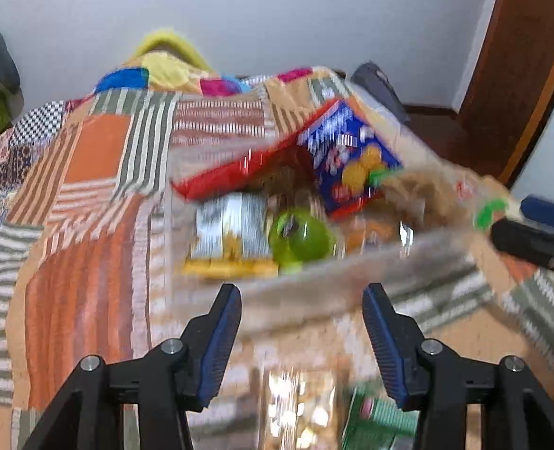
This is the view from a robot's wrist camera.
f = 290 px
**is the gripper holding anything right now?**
no, there's nothing between its fingers.

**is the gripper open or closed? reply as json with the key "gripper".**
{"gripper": "open"}

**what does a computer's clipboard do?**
it temporarily holds whatever you copy or cut so you can paste it somewhere else.

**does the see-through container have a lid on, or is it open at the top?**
it's open at the top, with no lid on.

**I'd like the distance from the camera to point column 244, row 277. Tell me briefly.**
From where the picture was taken, point column 244, row 277 is about 0.200 m away.

